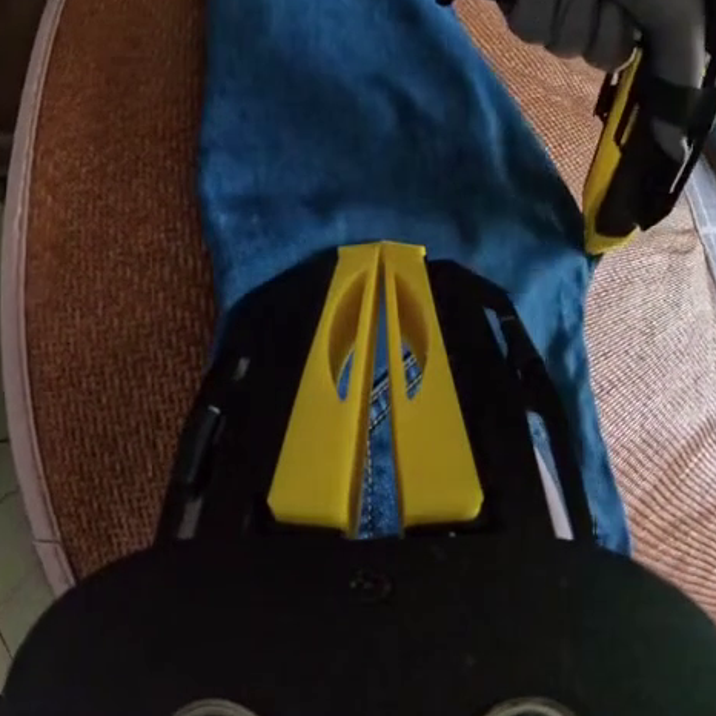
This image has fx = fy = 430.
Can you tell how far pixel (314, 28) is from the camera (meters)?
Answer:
0.280 m.
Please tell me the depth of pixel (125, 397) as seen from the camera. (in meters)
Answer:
0.231 m.
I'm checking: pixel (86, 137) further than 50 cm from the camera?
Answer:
No.
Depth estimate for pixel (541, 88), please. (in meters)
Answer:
0.452 m.
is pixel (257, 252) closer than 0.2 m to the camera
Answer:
No.
